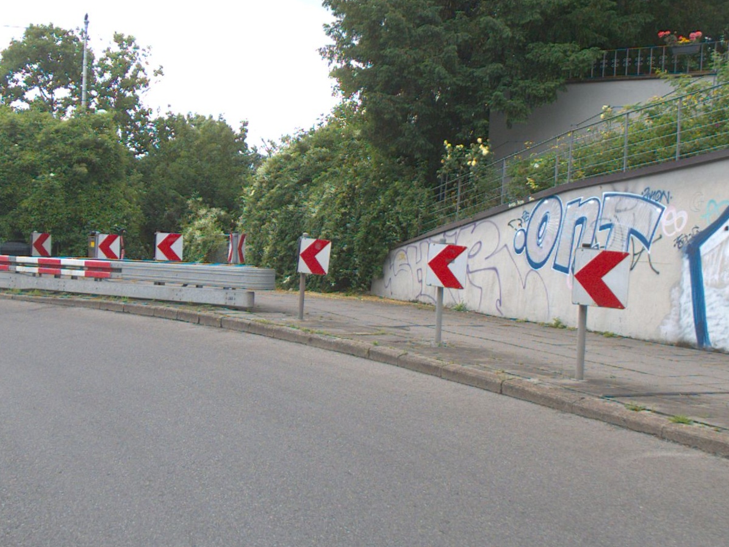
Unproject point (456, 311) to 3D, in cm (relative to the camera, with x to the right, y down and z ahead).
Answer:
(158, 63, 1726)

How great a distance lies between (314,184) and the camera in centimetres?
2309

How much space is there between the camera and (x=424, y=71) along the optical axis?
18639 millimetres

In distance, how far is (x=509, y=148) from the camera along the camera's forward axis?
67.7 feet

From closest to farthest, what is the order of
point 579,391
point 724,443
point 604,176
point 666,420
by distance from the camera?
point 724,443 → point 666,420 → point 579,391 → point 604,176

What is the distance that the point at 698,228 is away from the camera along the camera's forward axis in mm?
13064

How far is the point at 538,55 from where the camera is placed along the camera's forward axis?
18.9 metres

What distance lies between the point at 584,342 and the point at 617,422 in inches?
171

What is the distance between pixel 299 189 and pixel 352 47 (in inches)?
143

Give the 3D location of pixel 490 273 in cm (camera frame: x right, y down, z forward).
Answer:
(218, 0, 1733)

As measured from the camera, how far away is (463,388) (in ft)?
32.0

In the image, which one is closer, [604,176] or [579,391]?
[579,391]

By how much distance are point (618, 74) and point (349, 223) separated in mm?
7160

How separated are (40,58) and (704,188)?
122ft

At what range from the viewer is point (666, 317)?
1342 centimetres

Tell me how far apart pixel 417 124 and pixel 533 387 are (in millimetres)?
11232

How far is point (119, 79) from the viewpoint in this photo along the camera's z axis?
4584 centimetres

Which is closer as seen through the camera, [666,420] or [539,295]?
[666,420]

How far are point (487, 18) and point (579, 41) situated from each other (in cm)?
256

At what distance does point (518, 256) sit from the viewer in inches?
653

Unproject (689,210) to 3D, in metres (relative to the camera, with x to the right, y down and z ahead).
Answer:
(4.26, -0.79, 13.29)

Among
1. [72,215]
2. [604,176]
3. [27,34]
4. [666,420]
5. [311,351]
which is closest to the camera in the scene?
[666,420]

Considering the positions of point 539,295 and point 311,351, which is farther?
point 539,295
